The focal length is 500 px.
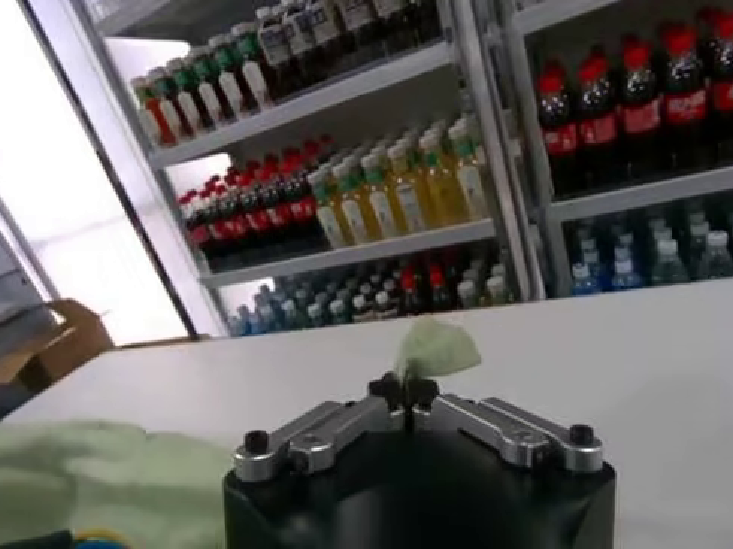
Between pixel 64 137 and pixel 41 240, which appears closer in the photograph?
pixel 64 137

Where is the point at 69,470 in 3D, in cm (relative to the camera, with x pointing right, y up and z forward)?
(-23.7, -15.7, 40.2)

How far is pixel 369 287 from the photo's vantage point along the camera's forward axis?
4.347ft

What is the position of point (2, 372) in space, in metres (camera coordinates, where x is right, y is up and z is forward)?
(-1.792, -0.482, 2.503)

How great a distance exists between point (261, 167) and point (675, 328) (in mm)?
1220

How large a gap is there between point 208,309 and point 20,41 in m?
1.42

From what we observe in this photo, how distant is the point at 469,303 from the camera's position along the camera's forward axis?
3.681 ft

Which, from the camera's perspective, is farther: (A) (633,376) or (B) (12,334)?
(B) (12,334)

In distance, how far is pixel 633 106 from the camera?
2.781 ft

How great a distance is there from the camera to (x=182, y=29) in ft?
4.88

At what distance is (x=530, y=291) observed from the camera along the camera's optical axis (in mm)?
962

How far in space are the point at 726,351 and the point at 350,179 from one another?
901mm

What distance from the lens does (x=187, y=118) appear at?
50.55 inches

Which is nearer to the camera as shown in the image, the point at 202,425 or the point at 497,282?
the point at 202,425

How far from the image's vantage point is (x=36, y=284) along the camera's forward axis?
2.96 metres

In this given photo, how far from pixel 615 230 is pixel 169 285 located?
1153 millimetres

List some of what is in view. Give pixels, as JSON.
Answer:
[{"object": "green tuft", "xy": [438, 351]}]

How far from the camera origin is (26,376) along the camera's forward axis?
2.47 metres
